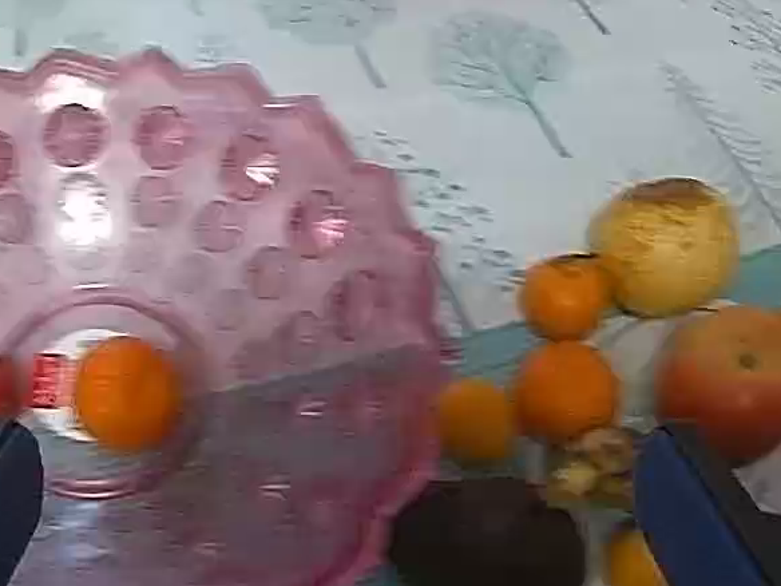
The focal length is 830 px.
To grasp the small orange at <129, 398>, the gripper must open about 4 centimetres.
